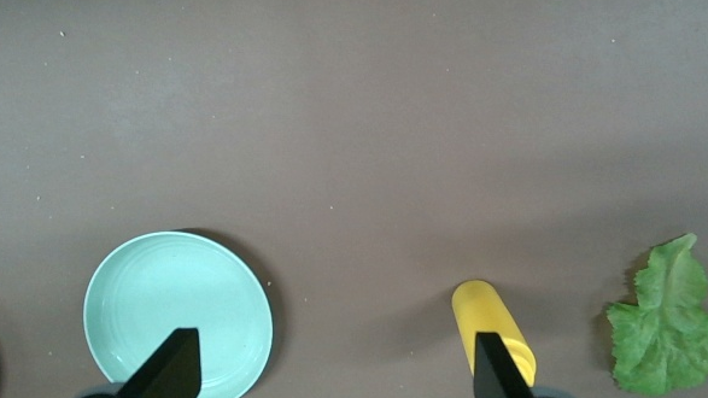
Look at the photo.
[request] How should the gripper move laterally to back off from the yellow squeeze bottle: to the right or to the left?
[reply] left
[request] Does the straight-line distance between the gripper's fingertips and the green lettuce leaf exceed 0.7 m? True or false?
[reply] false
